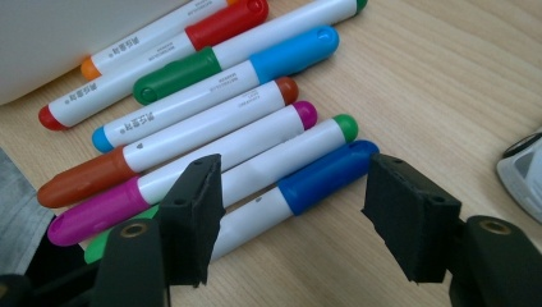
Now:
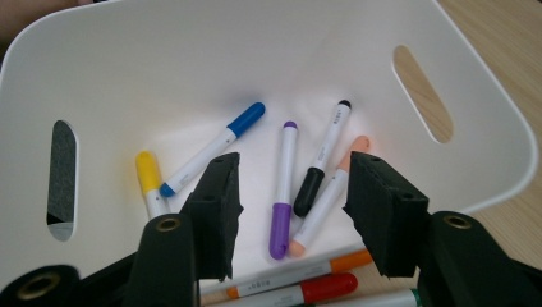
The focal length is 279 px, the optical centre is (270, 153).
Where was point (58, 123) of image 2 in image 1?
out of view
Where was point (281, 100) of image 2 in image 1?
out of view
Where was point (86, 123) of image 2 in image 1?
out of view
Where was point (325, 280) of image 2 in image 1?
[219, 14]
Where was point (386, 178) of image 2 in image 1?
on the gripper
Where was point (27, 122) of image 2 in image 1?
out of view
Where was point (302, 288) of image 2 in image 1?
[187, 32]
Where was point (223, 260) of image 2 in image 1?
on the gripper
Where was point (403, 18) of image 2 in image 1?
out of view
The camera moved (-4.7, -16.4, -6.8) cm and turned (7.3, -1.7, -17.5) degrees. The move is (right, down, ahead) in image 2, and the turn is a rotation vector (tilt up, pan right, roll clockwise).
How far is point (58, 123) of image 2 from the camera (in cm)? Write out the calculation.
Match in image 1: out of view, so can't triangulate
Depth ≈ 18.9 cm
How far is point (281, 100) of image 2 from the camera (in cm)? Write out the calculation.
Match in image 1: out of view, so can't triangulate
Depth ≈ 29.9 cm
